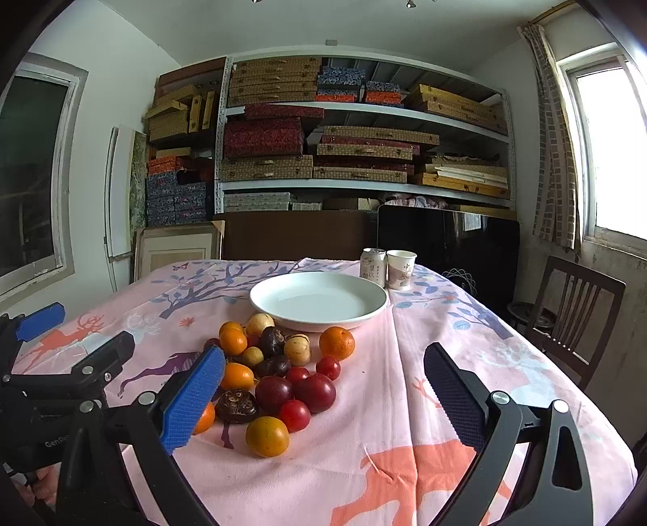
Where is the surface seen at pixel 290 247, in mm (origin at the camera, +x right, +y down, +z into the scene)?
(-189, -157, 1348)

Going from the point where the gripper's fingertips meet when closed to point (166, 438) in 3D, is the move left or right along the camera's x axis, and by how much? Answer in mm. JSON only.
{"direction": "left", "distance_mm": 50}

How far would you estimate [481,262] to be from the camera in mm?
1263

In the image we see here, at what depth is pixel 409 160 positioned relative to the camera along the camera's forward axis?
4.047ft

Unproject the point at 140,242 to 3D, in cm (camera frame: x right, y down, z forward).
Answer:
(-118.6, -21.8, 126.6)

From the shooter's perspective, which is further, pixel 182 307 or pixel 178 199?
pixel 178 199

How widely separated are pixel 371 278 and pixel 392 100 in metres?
1.329

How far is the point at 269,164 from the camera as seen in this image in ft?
4.104

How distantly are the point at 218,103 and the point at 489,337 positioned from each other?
5.834 feet

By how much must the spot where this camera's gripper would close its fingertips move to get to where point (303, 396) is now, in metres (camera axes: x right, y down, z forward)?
(-0.023, 0.079, 0.090)

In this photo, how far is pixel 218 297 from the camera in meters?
0.494

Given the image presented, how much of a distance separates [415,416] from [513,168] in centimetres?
179.8

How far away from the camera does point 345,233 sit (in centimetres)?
133.3

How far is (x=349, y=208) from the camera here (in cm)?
140.5

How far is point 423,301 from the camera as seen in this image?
0.492 metres

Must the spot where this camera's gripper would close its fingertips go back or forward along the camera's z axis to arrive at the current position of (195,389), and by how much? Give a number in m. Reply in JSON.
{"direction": "back", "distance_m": 0.051}

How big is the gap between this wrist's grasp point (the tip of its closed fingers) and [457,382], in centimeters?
7.1

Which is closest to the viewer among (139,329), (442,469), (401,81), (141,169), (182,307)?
(442,469)

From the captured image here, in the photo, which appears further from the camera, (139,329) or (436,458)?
(139,329)

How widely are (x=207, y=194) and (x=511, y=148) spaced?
6.750 ft

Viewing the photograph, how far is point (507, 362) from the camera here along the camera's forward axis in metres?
0.268

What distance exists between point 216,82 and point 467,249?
2064 mm

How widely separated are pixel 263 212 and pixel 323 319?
107.2cm

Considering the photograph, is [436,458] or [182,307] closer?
[436,458]

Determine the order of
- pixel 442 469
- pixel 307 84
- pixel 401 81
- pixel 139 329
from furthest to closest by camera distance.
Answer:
pixel 401 81 > pixel 307 84 > pixel 139 329 > pixel 442 469

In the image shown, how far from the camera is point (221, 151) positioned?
1228 millimetres

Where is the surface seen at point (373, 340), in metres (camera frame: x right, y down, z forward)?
(0.073, 0.098, 0.366)
